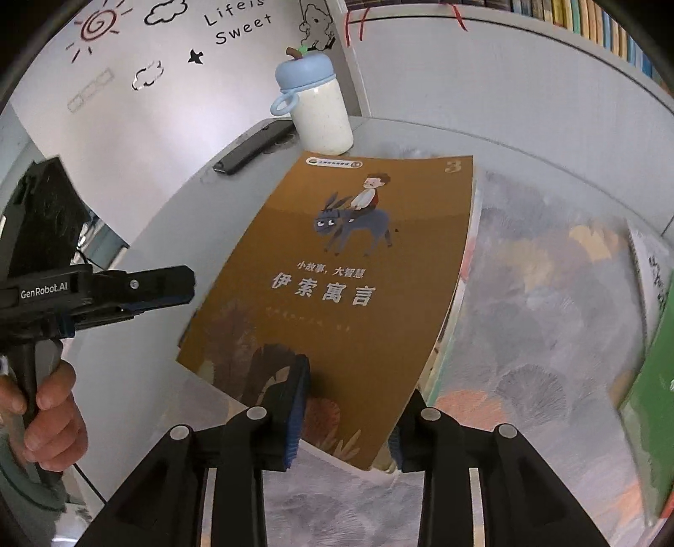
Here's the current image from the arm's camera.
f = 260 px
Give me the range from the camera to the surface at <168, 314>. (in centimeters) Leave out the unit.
22.4
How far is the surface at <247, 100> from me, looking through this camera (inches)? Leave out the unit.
39.7
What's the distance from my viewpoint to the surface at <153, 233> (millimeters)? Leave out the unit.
338
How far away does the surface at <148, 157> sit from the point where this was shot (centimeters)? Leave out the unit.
80.5
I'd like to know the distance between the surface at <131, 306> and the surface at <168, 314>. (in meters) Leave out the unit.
0.129
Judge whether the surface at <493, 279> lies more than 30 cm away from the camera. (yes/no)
no
